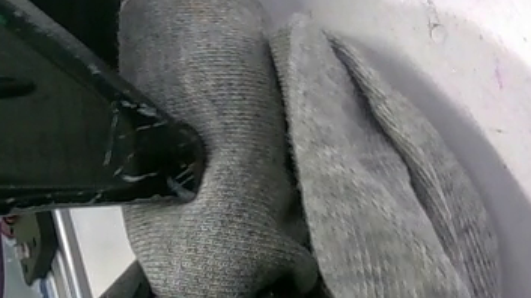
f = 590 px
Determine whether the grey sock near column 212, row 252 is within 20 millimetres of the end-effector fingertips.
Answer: no
